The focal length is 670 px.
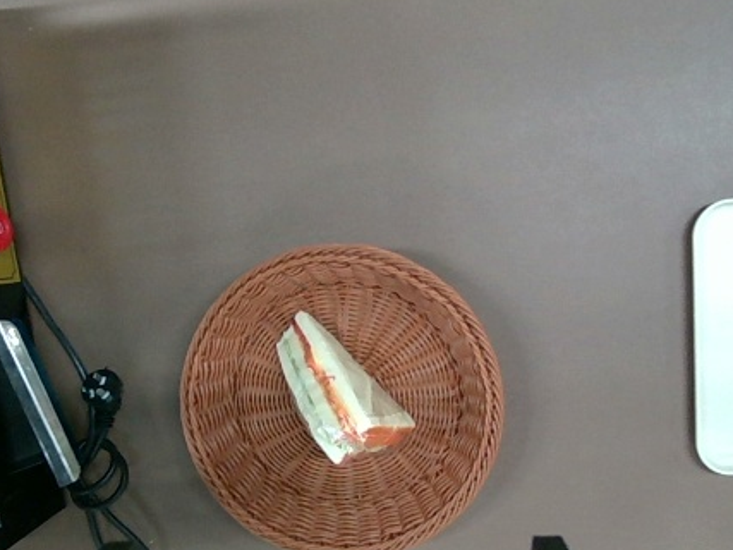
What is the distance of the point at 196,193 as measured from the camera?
2.155 feet

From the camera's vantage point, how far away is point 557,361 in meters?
0.63

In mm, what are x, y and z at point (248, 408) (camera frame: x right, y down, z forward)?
(-114, 130, 649)

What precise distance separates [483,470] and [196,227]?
0.35 m

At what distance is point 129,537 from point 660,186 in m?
0.63

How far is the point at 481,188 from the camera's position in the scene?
62.7cm

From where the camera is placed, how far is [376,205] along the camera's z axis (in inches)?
25.14

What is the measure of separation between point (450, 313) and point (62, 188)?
1.285 ft

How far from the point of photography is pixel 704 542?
0.62m

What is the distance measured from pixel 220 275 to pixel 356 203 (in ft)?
0.49

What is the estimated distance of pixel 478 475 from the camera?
0.59 metres

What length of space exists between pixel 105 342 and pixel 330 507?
0.900 ft

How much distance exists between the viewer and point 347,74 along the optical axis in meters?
0.63

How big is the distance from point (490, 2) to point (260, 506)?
0.51 m

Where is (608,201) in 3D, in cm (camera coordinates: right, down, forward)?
(22.8, -6.9, 61.5)

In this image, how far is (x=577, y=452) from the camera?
632 mm

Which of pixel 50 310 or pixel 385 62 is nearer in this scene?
pixel 385 62

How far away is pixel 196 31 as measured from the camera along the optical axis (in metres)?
0.65

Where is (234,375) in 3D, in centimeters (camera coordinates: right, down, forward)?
(-12.5, 9.6, 64.2)

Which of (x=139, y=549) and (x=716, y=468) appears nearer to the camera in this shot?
(x=716, y=468)

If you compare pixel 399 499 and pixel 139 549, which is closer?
pixel 399 499
